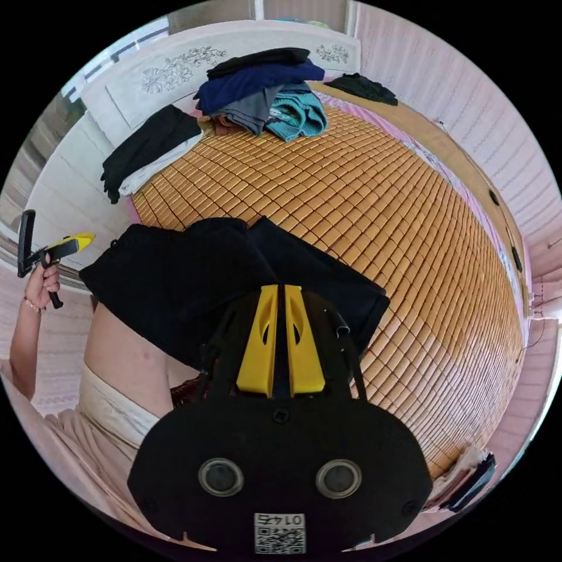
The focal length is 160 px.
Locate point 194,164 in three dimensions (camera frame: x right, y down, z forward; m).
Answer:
(-0.261, -0.363, 0.365)

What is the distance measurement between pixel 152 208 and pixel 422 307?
0.71 m

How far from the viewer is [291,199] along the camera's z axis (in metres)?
0.32

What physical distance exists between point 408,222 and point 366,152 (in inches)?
10.73

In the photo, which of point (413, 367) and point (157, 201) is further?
point (157, 201)

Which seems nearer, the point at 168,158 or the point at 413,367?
the point at 413,367

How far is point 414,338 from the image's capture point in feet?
0.85

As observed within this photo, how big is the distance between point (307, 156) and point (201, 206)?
304 millimetres

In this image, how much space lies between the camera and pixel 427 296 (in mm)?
279

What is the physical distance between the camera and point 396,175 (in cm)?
34.9

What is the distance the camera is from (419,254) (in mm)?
300

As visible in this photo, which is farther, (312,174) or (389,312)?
(312,174)

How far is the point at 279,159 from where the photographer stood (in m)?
0.35

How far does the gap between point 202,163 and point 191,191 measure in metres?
0.12

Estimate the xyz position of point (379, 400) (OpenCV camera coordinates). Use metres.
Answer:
(0.185, 0.215, 0.238)

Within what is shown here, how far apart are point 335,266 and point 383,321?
0.446 feet

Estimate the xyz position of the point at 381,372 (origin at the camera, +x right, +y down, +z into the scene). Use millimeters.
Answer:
(185, 158, 250)

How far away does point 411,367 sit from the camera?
0.813 ft

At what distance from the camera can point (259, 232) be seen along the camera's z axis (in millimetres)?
295

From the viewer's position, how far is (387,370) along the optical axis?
0.25 meters

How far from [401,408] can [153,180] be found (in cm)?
89.7
